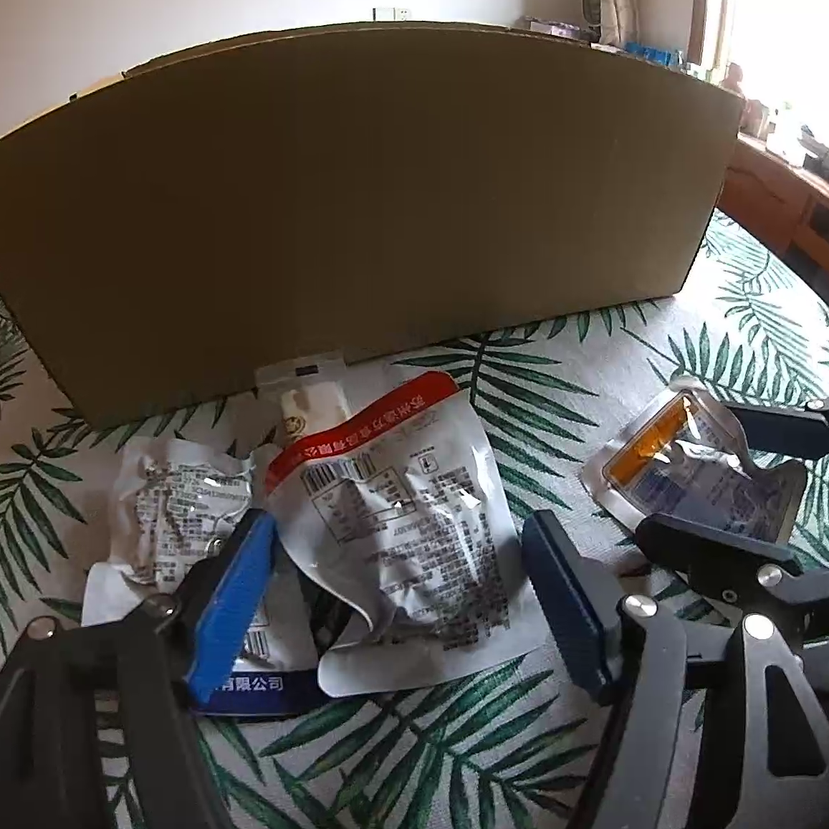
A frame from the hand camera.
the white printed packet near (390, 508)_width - 5.6 cm
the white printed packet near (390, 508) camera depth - 10.9 cm
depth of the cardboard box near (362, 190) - 11.6 cm
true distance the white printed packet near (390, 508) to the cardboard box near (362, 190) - 8.8 cm
